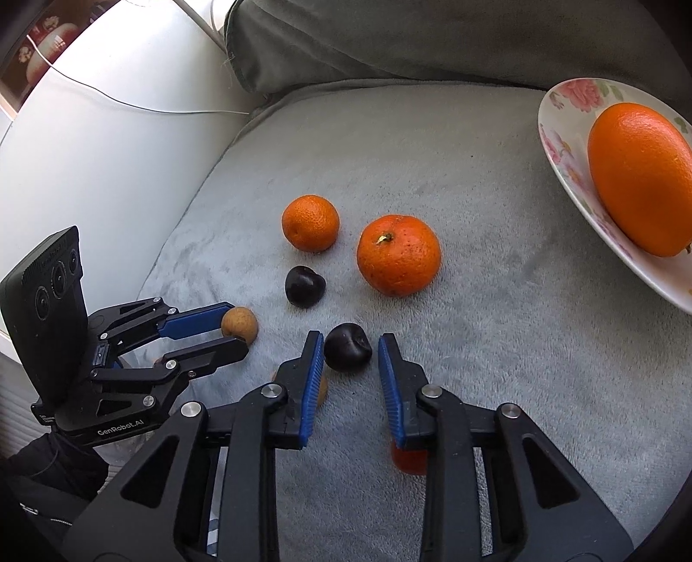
the orange @ (311, 219) grip opening	4 cm
more remote of the orange @ (311, 219) and the dark plum-like fruit @ (347, 346)	the orange
the dark plum-like fruit @ (347, 346) → the orange @ (311, 219) length	8 cm
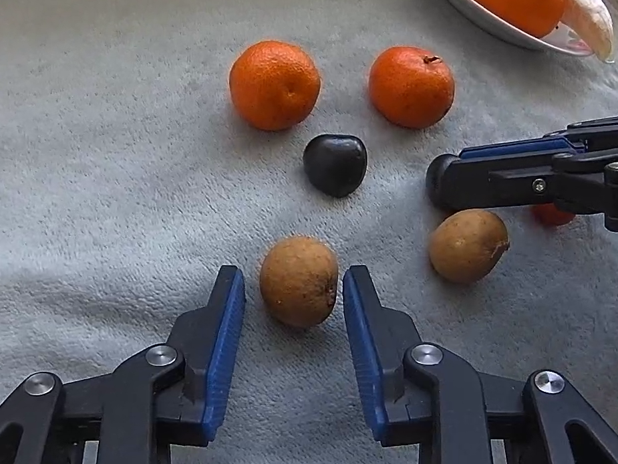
more remote of the grey blanket @ (25, 172) and the brown round fruit @ (300, 269)	the grey blanket
the grey blanket @ (25, 172) → the dark fruit @ (333, 160) length	12 cm
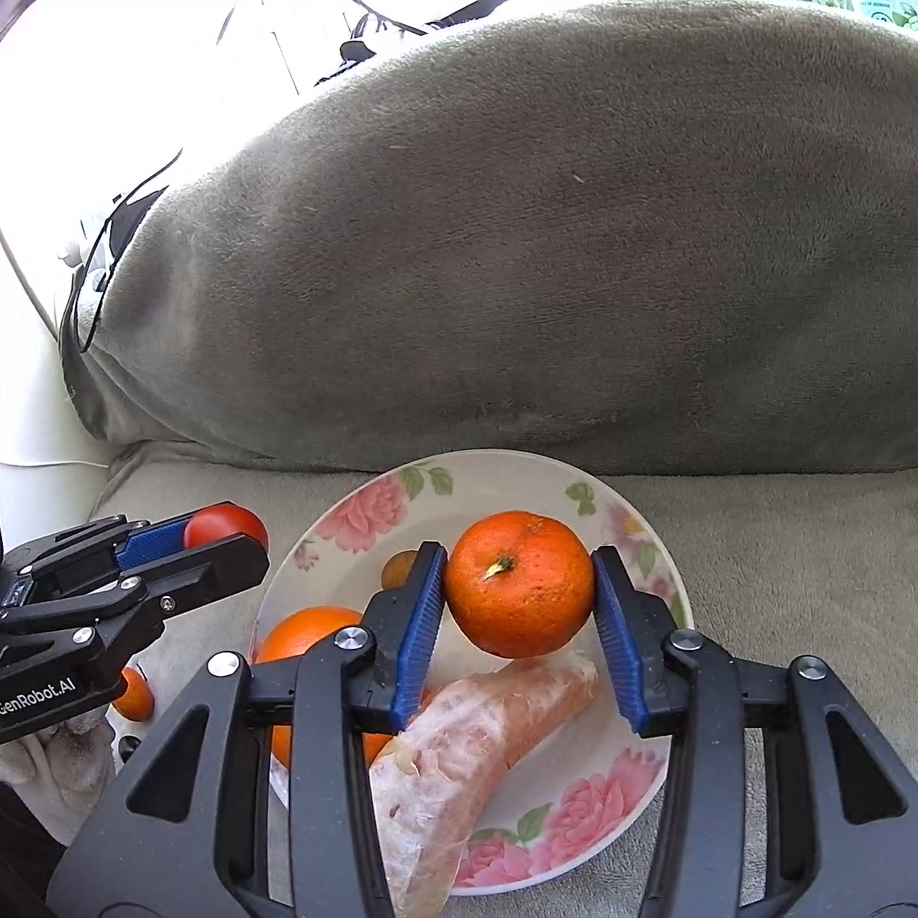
more remote of the cushion @ (811, 581) and the plate	the cushion
the grey blanket-covered seat @ (748, 263) → the cushion @ (811, 581) length	12 cm
